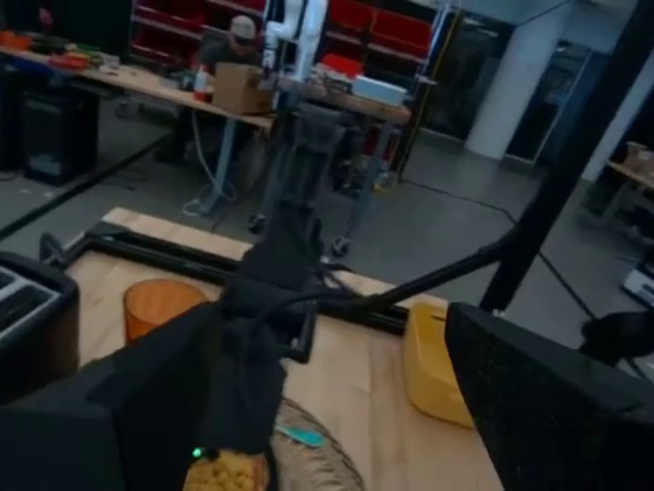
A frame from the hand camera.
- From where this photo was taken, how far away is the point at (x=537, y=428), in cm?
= 8
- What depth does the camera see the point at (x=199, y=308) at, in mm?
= 99
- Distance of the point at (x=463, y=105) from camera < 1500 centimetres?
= Yes
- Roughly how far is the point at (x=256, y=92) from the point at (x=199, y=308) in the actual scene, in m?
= 2.80
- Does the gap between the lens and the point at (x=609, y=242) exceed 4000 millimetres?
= Yes
